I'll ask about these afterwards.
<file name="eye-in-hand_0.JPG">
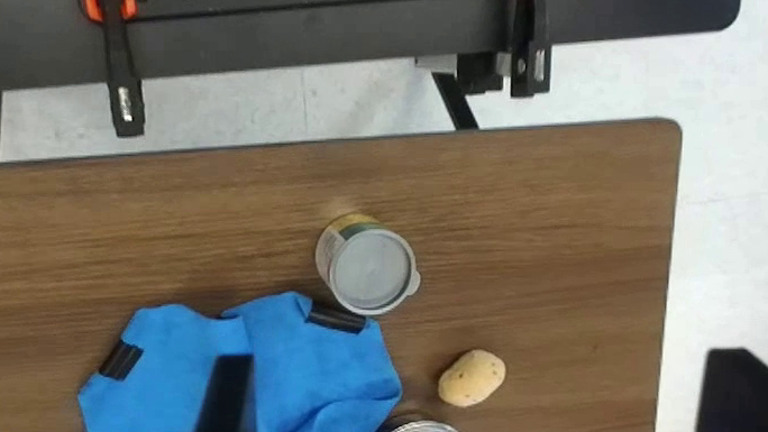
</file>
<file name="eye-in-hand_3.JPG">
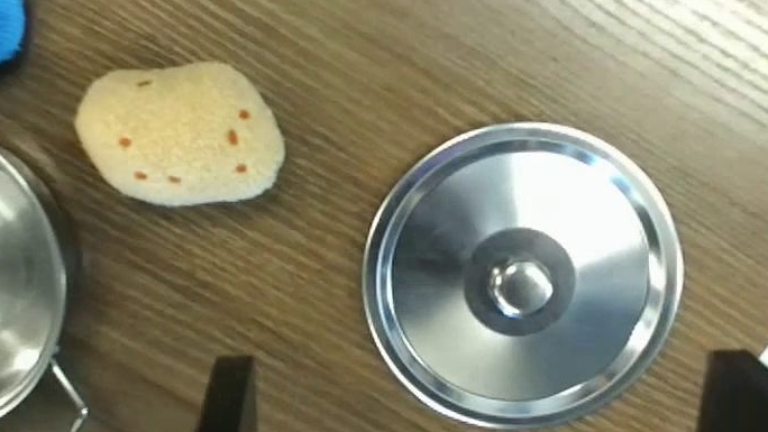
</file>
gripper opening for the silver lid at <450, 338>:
0.102 m
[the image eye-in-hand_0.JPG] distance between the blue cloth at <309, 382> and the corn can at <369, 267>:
0.129 m
